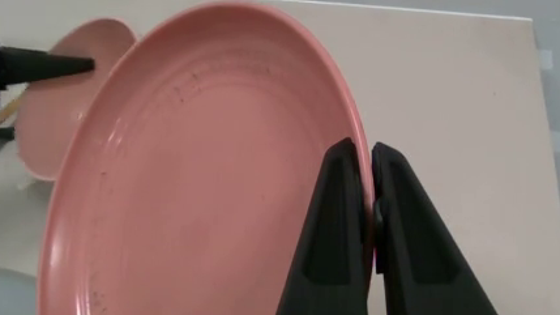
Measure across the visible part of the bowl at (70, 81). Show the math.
True span ≈ 13.6 cm
Endpoints: (23, 163), (107, 18)
Apparent span = √((107 − 23)² + (163 − 18)²) = 168 px
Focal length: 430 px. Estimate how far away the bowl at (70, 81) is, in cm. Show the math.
Depth = focal length × true span / apparent span = 430 × 13.6 / 168 = 34.8 cm
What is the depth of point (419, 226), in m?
0.091
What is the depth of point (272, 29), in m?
0.149
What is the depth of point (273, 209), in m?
0.150
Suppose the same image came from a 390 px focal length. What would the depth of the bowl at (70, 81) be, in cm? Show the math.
Depth = focal length × true span / apparent span = 390 × 13.6 / 168 = 31.6 cm
